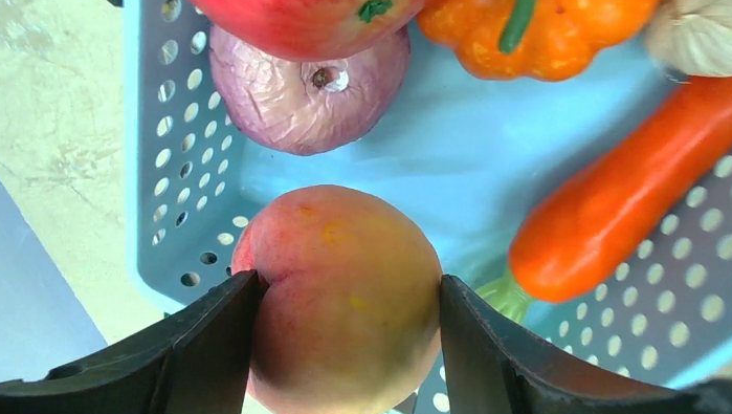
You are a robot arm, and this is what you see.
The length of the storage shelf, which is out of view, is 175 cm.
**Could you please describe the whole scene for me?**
A gripper with two dark fingers is holding a round, peach-like fruit over a light-blue basket with holes in its sides. Inside the basket are several items that look like produce, including a purple onion-like one, a red one, an orange pumpkin-like one, a pale bulb and a long orange-red one. A pale surface is visible outside the basket on the left.

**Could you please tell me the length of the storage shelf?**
The storage shelf is 175 cm long.

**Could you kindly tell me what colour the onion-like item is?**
It is a pale purple colour.

**What's the range from the camera to the light-blue basket located at x=174, y=161? Use centimeters. No need to be exact.**
19 cm

**camera to the surface at x=686, y=346 longer than camera to the surface at x=281, y=363? Reply YES or NO.**
YES

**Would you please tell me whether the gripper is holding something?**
Yes, it is.

